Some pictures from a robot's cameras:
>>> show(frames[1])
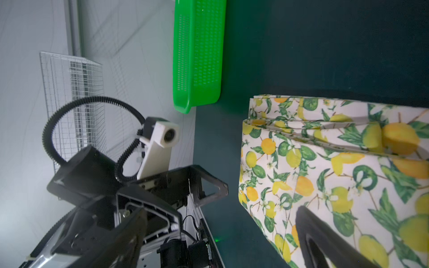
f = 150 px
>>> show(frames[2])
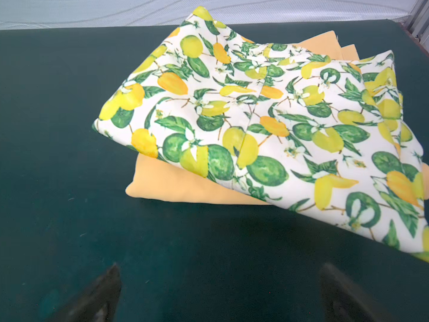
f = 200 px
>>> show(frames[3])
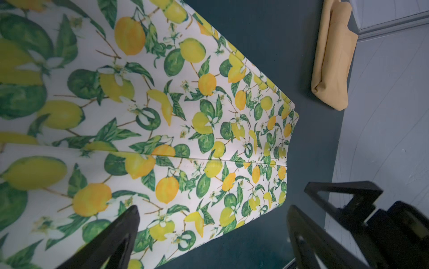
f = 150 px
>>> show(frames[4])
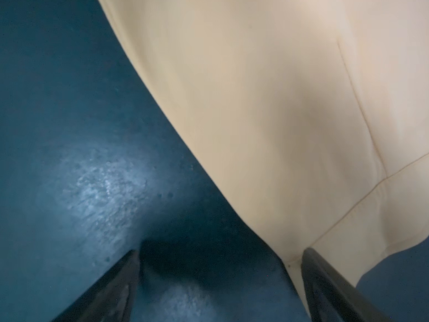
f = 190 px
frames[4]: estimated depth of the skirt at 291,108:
11.1 cm
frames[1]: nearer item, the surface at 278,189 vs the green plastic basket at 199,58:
The surface at 278,189
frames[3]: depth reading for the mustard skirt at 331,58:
32.1 cm
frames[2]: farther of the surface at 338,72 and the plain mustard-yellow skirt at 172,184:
The surface at 338,72
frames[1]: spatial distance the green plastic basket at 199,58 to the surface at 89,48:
40.6 cm
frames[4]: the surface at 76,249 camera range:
10.0 cm
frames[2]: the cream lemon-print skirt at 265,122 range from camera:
15.0 cm
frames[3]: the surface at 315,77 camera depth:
32.8 cm
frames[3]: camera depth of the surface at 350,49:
40.8 cm
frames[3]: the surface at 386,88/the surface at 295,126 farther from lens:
The surface at 386,88
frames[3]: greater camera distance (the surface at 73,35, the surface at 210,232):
The surface at 210,232
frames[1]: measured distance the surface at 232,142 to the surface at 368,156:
25.5 cm
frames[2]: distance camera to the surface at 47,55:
32.3 cm
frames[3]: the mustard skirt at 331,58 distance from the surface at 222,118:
30.5 cm
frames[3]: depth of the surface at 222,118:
18.9 cm
